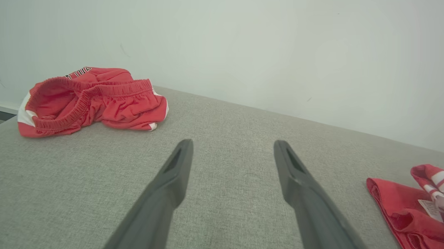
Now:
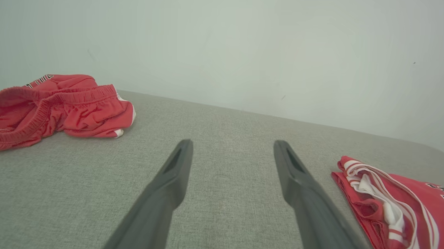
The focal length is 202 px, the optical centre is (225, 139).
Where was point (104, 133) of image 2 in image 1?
[139, 125]
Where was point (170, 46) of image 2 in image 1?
[199, 44]
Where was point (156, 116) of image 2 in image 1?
[186, 112]
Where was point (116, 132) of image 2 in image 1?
[150, 125]
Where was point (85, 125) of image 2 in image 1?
[123, 117]
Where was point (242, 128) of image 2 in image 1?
[270, 128]
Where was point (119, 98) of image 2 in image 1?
[154, 92]
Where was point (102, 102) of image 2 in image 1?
[139, 96]
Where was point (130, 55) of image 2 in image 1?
[161, 51]
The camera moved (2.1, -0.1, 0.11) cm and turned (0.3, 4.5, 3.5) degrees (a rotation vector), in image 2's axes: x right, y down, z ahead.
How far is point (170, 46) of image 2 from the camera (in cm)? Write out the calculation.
Same point in image 1: (199, 44)
Lens distortion: small
With the camera's turn undone = (199, 44) rotated by (-0.3, -4.5, -3.5) degrees = (177, 46)
Parallax in x = 177 - 170 = 7 px, too small to triangulate
Estimated depth ≈ 56.9 cm
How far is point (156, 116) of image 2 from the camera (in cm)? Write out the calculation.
Same point in image 1: (186, 112)
Lens distortion: small
With the camera's turn undone = (186, 112) rotated by (-0.3, -4.5, -3.5) degrees = (168, 116)
Parallax in x = 168 - 156 = 12 px
Pixels from centre = 168 - 225 = -57 px
Depth = (focal length * move right - pixels from centre * move ahead) / parallax = (202 * 2.1 - (-57) * 0.11) / 12 = (424.2 - (-6.27)) / 12 = 430.47 / 12 = 35.9 cm
